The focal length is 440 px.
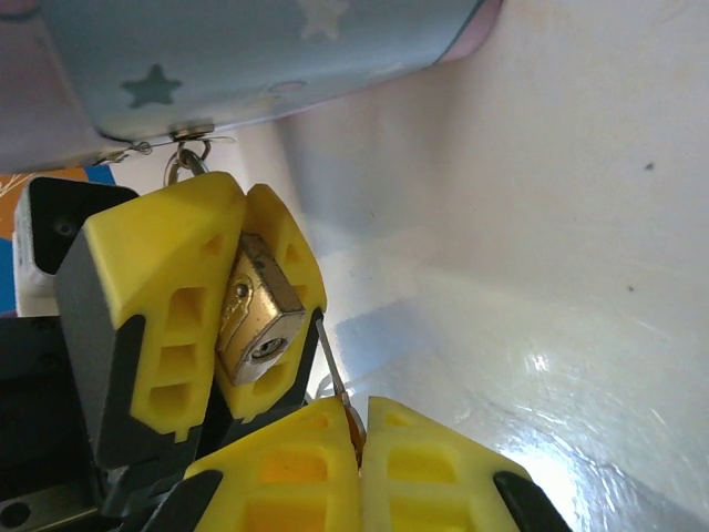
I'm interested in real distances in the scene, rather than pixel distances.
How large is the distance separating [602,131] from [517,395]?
0.059 meters

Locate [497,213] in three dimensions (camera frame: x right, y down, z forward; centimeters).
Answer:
(2.7, -1.0, 8.1)

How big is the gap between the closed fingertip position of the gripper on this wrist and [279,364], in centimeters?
4.1

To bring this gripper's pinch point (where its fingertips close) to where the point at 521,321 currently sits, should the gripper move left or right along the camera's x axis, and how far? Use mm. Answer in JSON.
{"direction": "right", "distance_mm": 32}

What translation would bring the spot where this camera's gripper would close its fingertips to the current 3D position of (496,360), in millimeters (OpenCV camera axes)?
(31, -12, 4)

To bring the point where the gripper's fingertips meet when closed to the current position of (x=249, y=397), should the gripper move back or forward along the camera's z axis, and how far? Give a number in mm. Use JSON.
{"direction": "forward", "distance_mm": 26}

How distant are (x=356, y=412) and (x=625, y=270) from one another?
52 millimetres

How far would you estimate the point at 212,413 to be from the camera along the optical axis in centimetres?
12.8

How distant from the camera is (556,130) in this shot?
63 mm

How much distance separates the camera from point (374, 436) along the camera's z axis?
74 mm

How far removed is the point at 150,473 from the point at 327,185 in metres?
0.109

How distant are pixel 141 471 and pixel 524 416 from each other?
9.2 cm

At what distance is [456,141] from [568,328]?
0.040m

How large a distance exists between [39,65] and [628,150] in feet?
0.233

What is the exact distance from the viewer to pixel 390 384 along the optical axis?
6.87 inches

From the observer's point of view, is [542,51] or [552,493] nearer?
[542,51]

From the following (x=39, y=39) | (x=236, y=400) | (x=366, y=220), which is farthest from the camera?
(x=366, y=220)

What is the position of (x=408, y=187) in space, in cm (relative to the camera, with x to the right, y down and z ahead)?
(1.4, -2.0, 10.9)

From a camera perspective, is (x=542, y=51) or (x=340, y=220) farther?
(x=340, y=220)

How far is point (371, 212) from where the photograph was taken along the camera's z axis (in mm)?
136

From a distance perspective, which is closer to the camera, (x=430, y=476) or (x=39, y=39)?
(x=39, y=39)

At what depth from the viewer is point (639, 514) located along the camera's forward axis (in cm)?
7.2

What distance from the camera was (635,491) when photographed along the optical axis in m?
0.072

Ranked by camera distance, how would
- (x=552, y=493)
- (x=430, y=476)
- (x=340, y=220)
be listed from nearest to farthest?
1. (x=430, y=476)
2. (x=552, y=493)
3. (x=340, y=220)

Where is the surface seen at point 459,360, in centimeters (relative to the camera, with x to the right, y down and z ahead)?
(2.8, 2.5, 11.4)

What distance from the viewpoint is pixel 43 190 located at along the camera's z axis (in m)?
0.162

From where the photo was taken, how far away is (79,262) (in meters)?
0.107
